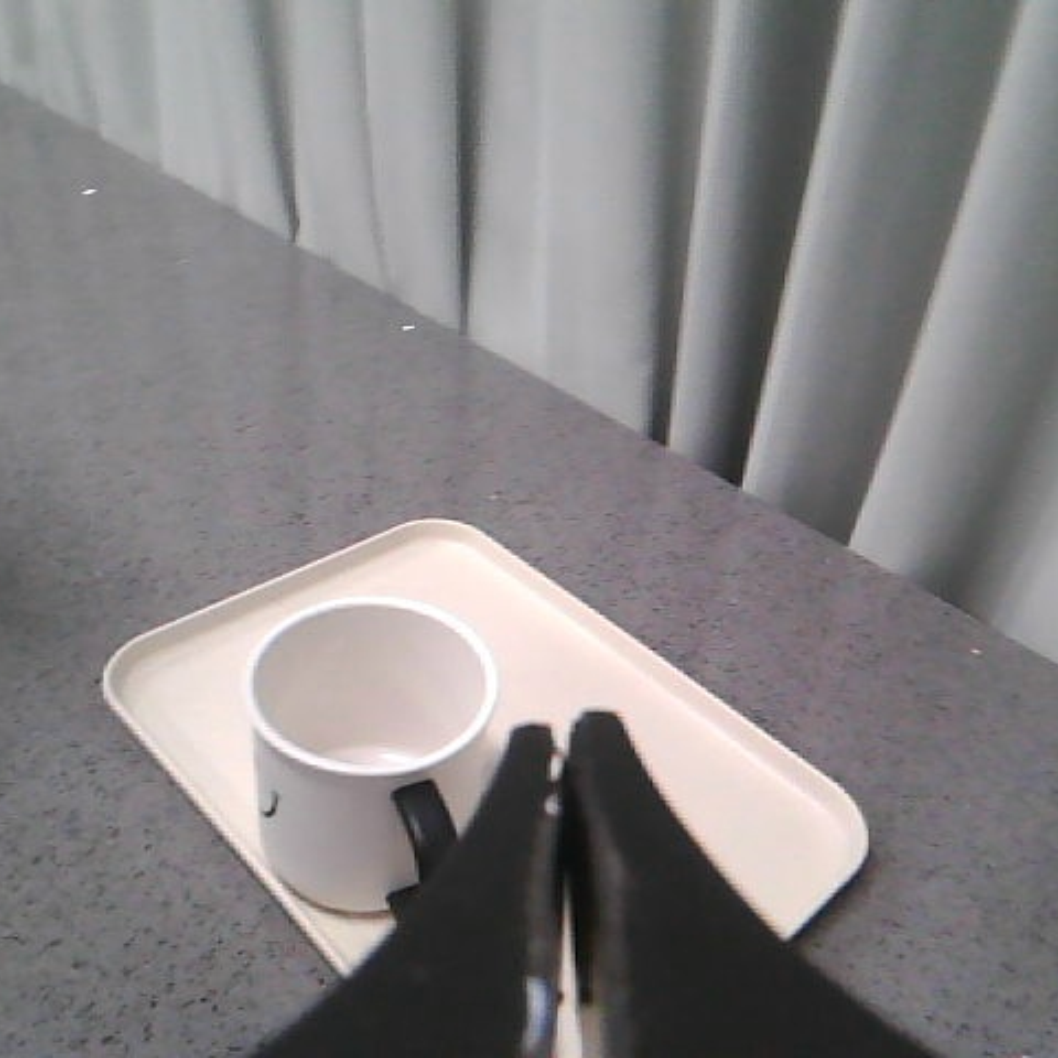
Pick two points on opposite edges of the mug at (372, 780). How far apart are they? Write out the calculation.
Physical size ≈ 11.9 cm
Endpoints: (372, 598), (372, 909)
Apparent size = 909 - 598 = 311 px
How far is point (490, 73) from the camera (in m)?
0.781
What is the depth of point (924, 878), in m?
0.476
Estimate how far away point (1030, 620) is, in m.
0.631
